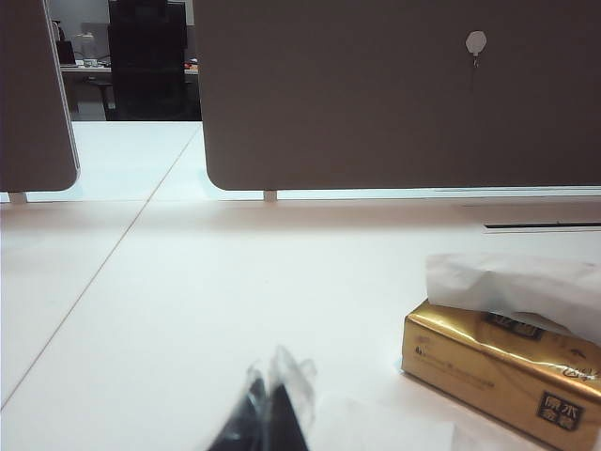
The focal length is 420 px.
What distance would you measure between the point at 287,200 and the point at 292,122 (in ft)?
0.436

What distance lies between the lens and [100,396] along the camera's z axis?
322 millimetres

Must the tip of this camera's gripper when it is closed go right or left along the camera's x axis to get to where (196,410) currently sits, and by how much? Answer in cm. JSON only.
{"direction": "left", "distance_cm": 7.2}

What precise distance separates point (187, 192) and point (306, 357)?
475mm

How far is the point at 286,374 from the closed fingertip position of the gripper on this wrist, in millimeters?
265

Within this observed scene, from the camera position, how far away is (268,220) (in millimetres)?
641

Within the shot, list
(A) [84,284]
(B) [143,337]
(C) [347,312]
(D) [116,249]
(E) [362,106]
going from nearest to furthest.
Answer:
(B) [143,337] < (C) [347,312] < (A) [84,284] < (D) [116,249] < (E) [362,106]

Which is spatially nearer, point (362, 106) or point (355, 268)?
point (355, 268)

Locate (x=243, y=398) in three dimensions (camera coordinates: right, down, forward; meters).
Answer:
(-0.049, 0.130, 0.323)

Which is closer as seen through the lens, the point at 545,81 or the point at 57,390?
the point at 57,390

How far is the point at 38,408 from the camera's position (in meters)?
0.311

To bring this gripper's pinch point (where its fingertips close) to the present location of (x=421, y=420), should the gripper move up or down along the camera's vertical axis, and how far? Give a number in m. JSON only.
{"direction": "down", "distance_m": 0.101}

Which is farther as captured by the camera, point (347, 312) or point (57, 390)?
point (347, 312)

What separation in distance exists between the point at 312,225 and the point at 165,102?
2388mm

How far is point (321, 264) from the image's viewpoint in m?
0.519

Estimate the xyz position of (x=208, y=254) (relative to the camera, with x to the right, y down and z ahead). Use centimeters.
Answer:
(-12.6, 3.5, 53.7)

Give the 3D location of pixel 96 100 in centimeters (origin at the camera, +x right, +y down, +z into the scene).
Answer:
(-148.9, -88.8, 300.7)

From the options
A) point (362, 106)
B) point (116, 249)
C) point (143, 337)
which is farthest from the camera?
point (362, 106)

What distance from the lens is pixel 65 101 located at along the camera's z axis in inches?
24.51

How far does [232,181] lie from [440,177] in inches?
13.72

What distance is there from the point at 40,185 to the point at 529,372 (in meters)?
0.694

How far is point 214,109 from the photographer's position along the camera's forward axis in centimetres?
63.9

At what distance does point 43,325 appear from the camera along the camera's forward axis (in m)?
0.401

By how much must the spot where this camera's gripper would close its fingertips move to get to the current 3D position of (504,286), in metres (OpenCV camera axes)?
(0.148, 0.004, 0.209)

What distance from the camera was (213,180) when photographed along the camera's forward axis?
2.254 feet

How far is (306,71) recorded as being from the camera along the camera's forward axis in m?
0.628

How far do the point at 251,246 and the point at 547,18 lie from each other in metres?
0.544
